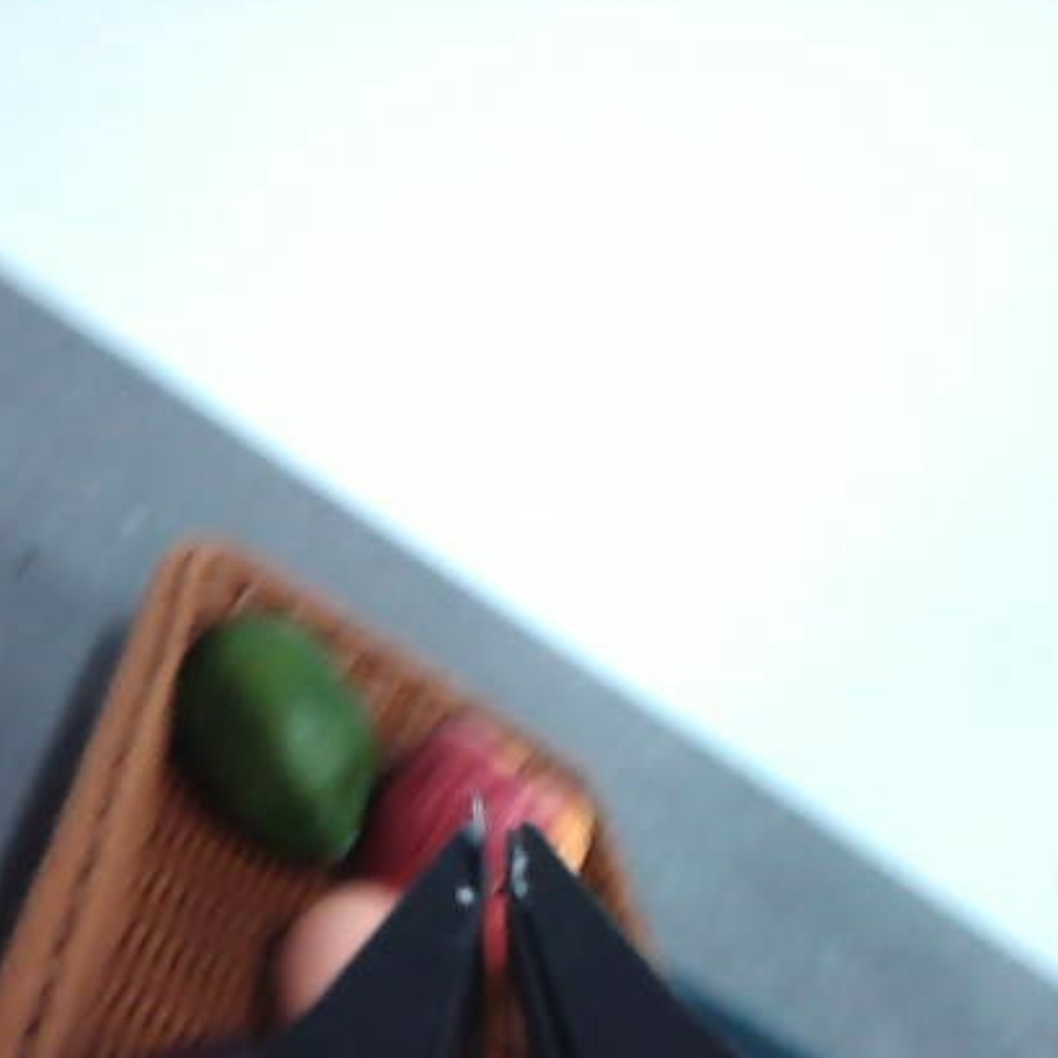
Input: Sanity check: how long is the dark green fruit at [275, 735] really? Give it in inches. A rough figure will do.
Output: 3 in
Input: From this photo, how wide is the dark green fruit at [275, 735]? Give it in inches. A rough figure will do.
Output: 2 in
